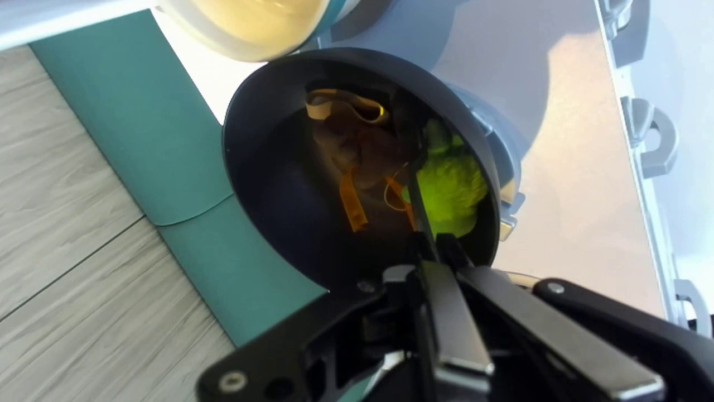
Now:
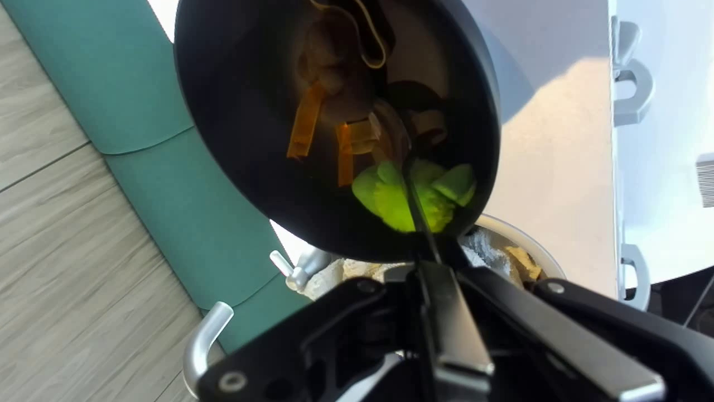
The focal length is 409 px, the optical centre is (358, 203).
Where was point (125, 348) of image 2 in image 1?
out of view
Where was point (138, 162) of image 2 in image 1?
[188, 230]
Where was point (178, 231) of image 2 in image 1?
[227, 292]
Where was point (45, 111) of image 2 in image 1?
[106, 192]
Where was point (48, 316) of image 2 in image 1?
[113, 385]
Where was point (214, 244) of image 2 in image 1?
[262, 301]
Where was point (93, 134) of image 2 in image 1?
[148, 208]
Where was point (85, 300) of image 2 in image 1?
[146, 366]
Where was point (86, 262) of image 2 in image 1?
[145, 329]
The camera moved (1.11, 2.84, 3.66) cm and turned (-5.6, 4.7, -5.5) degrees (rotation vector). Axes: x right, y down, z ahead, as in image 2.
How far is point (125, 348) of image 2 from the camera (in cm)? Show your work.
Match in image 1: out of view, so can't triangulate
Depth by eye: about 154.4 cm
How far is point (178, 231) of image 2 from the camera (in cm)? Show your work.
Match in image 1: (227, 292)
Lens distortion: small
Without the rotation = (227, 292) rotated by (5.6, -4.7, 5.5) degrees = (185, 238)
Parallax in x = 185 - 178 = 7 px, too small to triangulate
Depth by eye: about 148.2 cm
